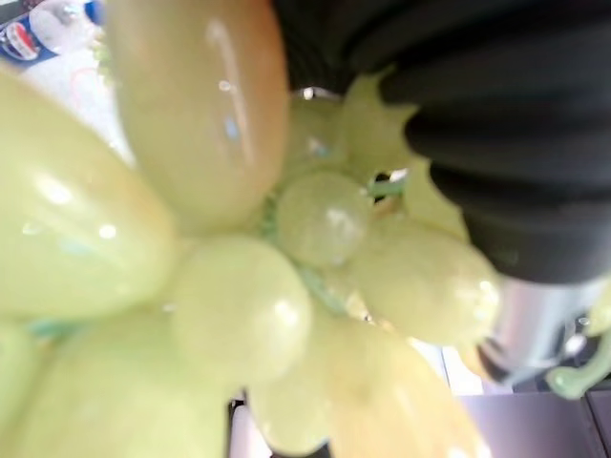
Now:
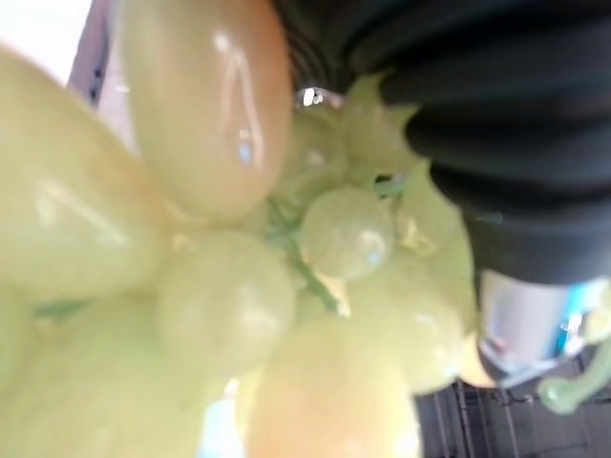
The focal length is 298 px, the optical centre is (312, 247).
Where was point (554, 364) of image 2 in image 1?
on the gripper
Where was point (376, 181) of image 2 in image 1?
moved
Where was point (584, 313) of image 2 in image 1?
on the gripper
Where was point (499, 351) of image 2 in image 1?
on the gripper
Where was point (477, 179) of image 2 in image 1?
on the gripper
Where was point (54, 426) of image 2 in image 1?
out of view
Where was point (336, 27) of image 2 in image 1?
on the gripper
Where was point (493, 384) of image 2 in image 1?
on the gripper
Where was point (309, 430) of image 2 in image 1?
out of view
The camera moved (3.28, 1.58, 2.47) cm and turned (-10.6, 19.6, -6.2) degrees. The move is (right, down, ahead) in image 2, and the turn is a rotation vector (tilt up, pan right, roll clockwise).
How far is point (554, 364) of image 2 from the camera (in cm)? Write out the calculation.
Match in image 1: it moves with the camera, so can't triangulate
Depth by eye ≈ 6.0 cm
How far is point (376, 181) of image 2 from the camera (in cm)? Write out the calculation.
Match in image 1: it moved, so can't triangulate
Depth by eye ≈ 7.2 cm
